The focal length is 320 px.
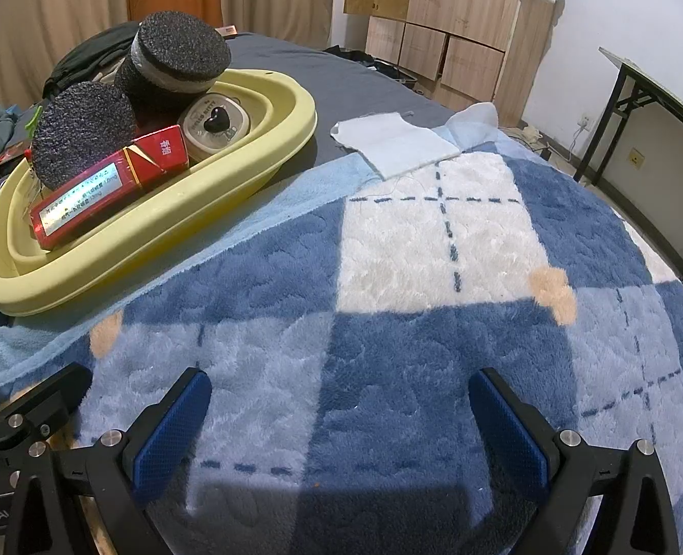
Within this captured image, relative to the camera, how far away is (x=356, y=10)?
1.526m

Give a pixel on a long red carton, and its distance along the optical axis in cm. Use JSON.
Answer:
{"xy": [101, 189], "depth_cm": 15.2}

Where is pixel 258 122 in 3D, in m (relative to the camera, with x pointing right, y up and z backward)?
(-0.067, 0.125, -0.233)

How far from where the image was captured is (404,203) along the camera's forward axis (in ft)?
0.598

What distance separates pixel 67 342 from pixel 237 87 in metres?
0.266

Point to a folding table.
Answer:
[671, 102]

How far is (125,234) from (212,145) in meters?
0.091

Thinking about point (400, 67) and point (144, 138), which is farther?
point (400, 67)

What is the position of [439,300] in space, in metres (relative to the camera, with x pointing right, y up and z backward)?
(0.044, -0.010, -0.140)

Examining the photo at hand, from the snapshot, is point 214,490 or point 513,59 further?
point 513,59

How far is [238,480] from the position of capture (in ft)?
0.298

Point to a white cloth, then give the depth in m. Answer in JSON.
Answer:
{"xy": [397, 143], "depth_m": 0.225}

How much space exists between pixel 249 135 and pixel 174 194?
70 mm

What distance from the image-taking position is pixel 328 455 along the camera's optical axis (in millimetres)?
98

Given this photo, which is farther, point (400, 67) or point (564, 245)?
point (400, 67)

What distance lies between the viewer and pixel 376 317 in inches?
5.30

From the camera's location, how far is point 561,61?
1214 millimetres

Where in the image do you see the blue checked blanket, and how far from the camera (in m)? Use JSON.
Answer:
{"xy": [438, 265], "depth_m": 0.153}

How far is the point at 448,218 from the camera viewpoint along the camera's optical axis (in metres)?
0.175

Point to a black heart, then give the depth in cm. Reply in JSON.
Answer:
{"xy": [216, 125], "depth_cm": 20.2}

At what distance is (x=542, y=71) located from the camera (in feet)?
4.435

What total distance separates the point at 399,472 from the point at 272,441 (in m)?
0.046

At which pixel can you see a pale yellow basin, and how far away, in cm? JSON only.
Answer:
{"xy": [254, 173], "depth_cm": 19.2}
